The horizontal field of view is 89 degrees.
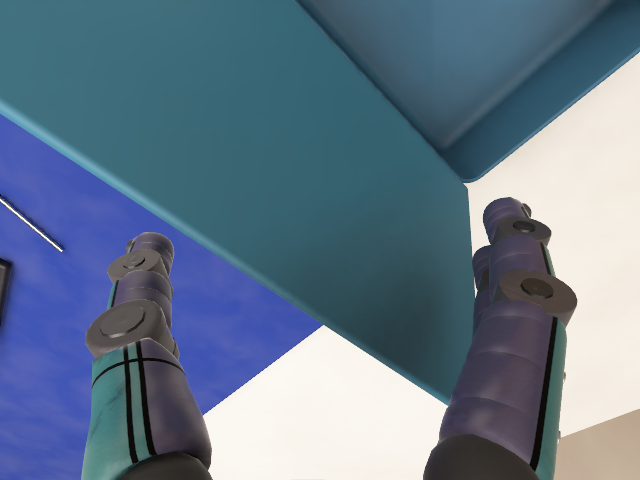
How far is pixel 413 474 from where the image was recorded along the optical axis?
1.576 ft

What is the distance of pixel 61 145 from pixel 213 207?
27mm

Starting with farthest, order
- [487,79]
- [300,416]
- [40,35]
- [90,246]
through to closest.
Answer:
[300,416], [90,246], [487,79], [40,35]

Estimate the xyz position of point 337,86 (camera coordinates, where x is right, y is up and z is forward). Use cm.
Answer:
(0.7, 5.9, 12.4)

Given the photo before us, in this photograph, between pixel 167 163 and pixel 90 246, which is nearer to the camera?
pixel 167 163

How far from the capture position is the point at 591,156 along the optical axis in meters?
0.220

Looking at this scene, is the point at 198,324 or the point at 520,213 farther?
the point at 198,324

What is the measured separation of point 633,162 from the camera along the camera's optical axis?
221 millimetres

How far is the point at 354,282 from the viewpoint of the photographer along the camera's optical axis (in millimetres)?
86

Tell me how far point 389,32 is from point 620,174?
0.189 meters

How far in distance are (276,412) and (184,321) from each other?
18.1 cm

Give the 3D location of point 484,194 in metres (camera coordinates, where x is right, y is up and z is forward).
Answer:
(0.120, 0.033, 0.237)

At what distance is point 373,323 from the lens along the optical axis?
0.084 meters

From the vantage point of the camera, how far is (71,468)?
0.481 meters

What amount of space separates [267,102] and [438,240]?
80 mm

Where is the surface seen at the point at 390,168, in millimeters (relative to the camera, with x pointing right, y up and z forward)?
(27, 27, 125)

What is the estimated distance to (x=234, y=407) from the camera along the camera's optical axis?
1.300 feet

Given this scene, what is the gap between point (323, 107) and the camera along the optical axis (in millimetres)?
112

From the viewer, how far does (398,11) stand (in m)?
0.177

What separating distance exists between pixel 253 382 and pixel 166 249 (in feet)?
1.047

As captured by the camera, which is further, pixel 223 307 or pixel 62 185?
pixel 223 307

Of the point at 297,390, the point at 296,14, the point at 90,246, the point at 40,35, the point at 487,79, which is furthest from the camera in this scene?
the point at 297,390

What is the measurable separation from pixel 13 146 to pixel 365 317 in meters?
0.268
